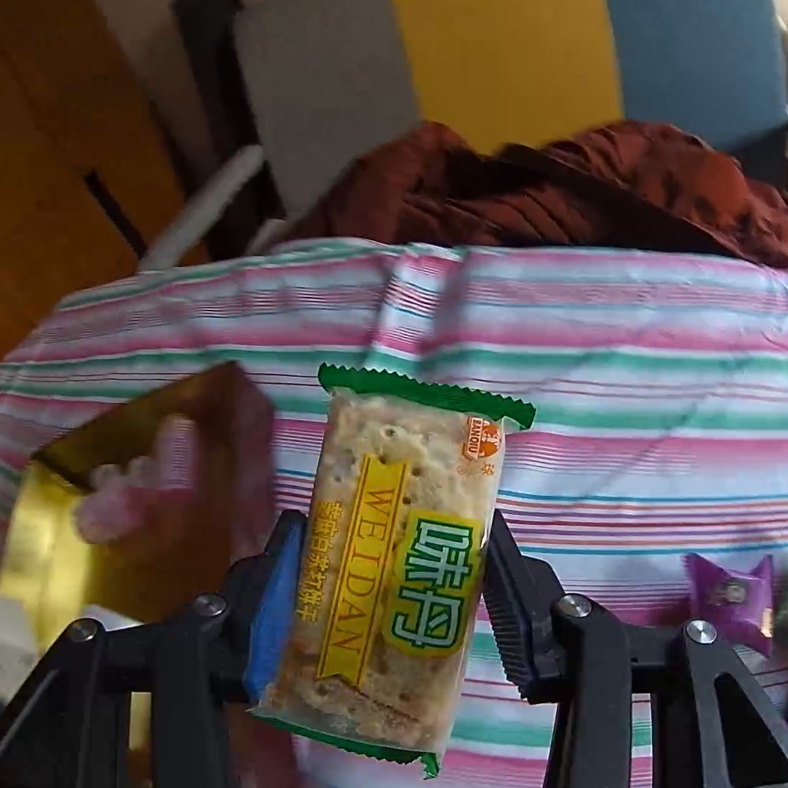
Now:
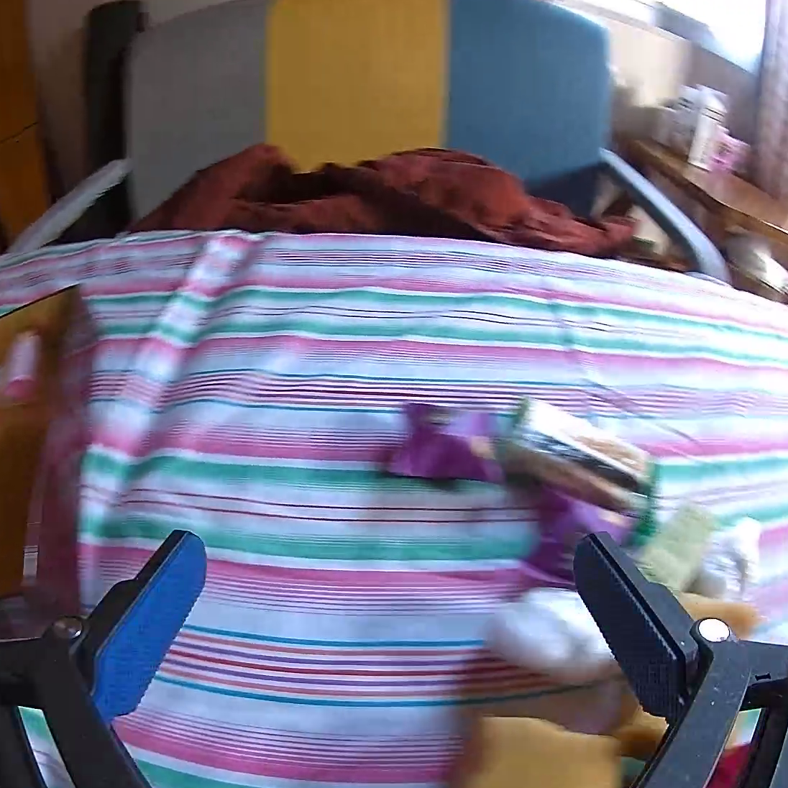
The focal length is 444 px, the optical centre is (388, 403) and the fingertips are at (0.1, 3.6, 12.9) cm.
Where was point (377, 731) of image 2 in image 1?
out of view
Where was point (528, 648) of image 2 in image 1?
out of view
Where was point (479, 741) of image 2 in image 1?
out of view
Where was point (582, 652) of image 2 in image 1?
out of view
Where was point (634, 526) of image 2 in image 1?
out of view
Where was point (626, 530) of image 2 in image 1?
out of view
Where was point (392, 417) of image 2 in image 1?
[672, 561]
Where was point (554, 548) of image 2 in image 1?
out of view
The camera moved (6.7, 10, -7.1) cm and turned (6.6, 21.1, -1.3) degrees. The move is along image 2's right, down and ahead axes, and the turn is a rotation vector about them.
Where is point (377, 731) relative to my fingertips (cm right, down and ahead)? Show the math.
Same point in image 1: out of view, so can't triangulate
Depth ≈ 16.0 cm
Right of the camera ≈ -0.5 cm
Down from the camera ≈ 14.8 cm
From the fingertips = (right, down, depth) - fingertips = (-0.5, 14.8, 16.0) - (0.1, 3.6, 12.9) = (-0.6, 11.2, 3.1) cm
Between the fingers? no
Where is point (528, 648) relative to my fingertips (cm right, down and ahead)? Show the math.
Same point in image 1: out of view, so can't triangulate
Depth ≈ 16.0 cm
Right of the camera ≈ 5.9 cm
Down from the camera ≈ 10.3 cm
From the fingertips = (right, down, depth) - fingertips = (5.9, 10.3, 16.0) - (0.1, 3.6, 12.9) = (5.8, 6.7, 3.1) cm
Between the fingers? no
